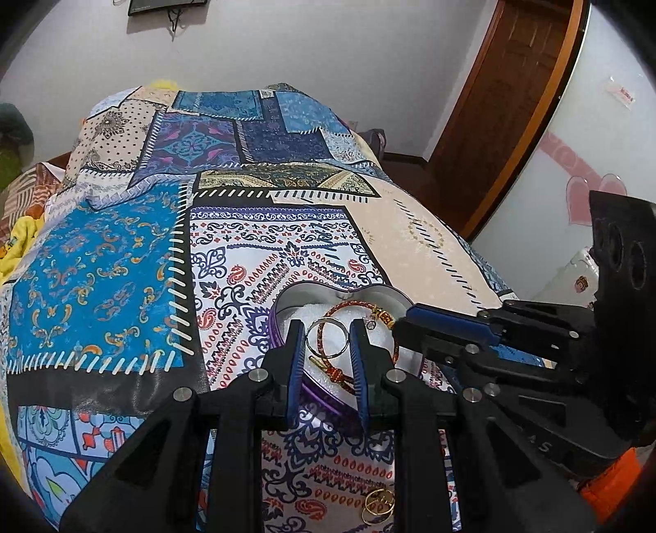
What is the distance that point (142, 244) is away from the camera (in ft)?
0.59

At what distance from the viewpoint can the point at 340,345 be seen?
0.14 m

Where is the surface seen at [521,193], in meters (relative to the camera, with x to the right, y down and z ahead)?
(0.856, -0.313, 0.848)

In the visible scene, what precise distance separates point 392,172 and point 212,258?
73.26 inches

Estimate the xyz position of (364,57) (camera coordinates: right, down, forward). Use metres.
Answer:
(0.216, -1.247, 1.130)

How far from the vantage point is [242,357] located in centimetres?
14.2

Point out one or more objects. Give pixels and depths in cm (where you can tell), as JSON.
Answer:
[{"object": "silver ring", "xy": [313, 349]}, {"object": "heart-shaped metal tin", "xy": [394, 295], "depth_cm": 17.3}, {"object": "patchwork bedspread", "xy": [123, 266], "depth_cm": 15.9}, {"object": "wooden door", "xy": [491, 122], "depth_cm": 128.9}, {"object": "red braided bracelet", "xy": [348, 306]}]

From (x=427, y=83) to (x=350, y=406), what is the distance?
2.04 m

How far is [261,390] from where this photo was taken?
70 mm

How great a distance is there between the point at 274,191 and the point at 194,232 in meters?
0.11

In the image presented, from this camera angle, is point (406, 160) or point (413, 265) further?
point (406, 160)

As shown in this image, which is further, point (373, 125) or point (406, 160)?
point (406, 160)

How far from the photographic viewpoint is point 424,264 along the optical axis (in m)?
0.27

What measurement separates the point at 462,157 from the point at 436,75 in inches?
26.64

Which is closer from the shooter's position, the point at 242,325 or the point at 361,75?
the point at 242,325

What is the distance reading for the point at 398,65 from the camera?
4.053 feet

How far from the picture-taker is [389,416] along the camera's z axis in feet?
0.21

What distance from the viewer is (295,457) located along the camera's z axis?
4.21 inches
